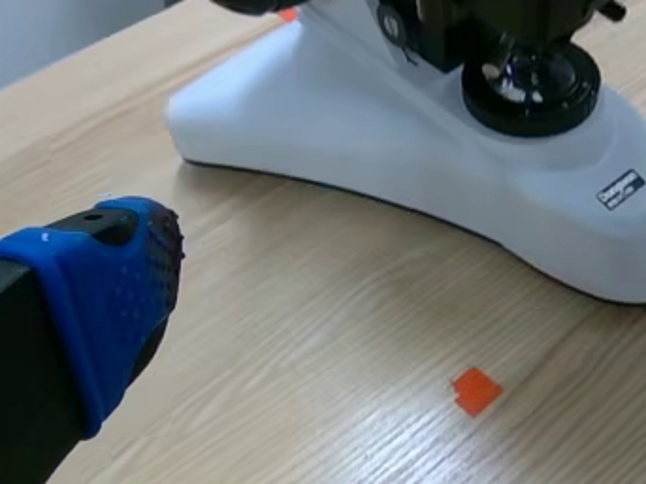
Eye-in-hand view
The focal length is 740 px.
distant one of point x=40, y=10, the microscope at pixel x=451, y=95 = point x=40, y=10
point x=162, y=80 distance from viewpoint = 519 mm
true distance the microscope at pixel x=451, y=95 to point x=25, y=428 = 291 mm
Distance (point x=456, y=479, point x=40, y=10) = 1316 mm
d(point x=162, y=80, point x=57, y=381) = 450 mm
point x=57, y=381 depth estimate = 94 mm
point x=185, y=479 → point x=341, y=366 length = 85 mm
